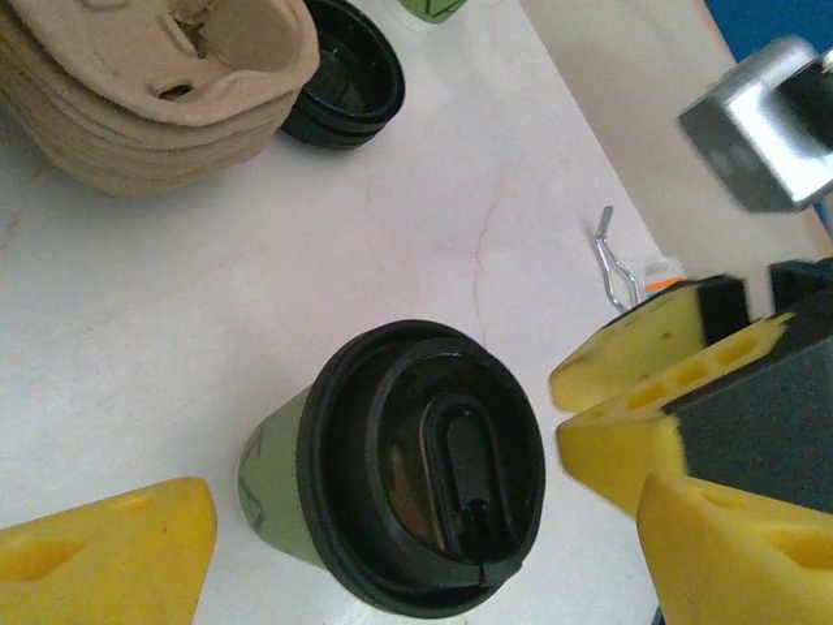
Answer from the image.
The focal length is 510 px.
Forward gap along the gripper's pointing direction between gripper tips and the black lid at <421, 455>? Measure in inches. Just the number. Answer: 1.6
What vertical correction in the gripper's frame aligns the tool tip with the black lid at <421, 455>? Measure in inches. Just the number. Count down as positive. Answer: 1.0
